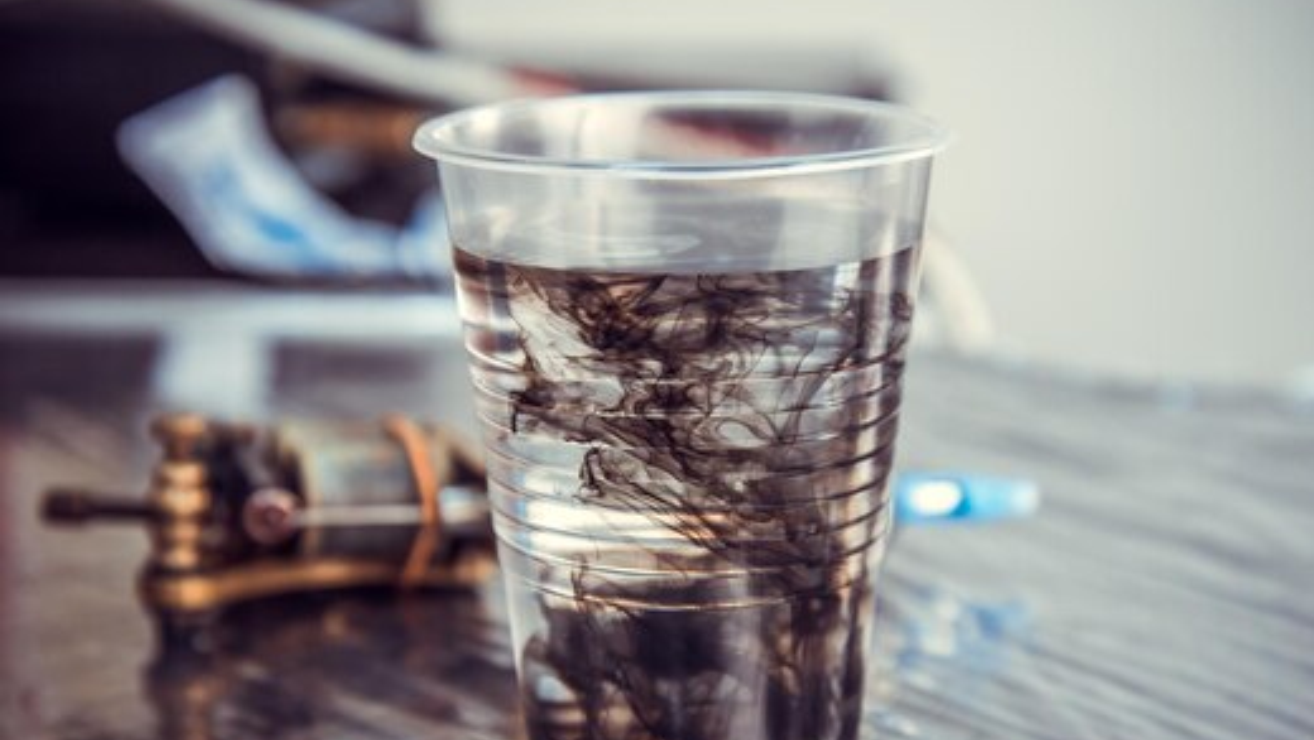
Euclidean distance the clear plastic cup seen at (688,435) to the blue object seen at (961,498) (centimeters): 12.2
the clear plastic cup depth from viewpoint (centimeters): 36.6
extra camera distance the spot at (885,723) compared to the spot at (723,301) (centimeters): 7.0
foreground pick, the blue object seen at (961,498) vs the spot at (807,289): spot at (807,289)
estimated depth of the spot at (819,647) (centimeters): 38.4
